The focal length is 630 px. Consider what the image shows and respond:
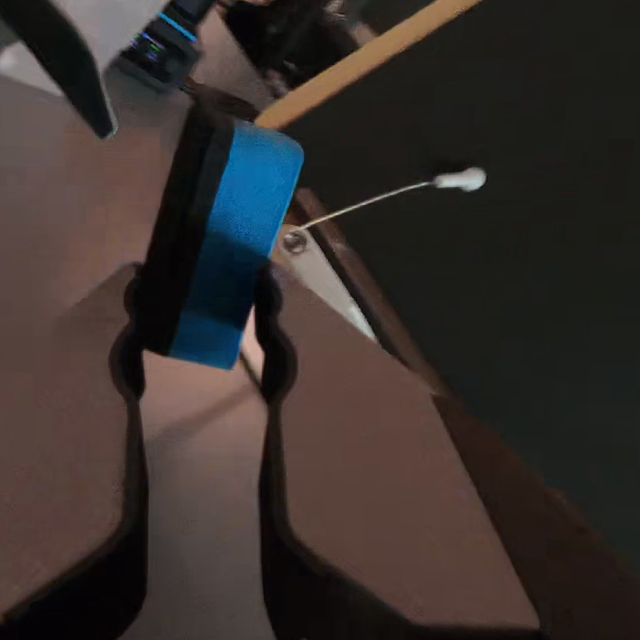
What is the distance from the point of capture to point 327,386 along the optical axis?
9.8cm

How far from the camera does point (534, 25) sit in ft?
1.099

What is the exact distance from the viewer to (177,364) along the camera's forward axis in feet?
1.080

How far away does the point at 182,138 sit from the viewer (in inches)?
4.84

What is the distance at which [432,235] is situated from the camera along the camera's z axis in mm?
314

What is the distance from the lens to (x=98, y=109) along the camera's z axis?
0.580 feet
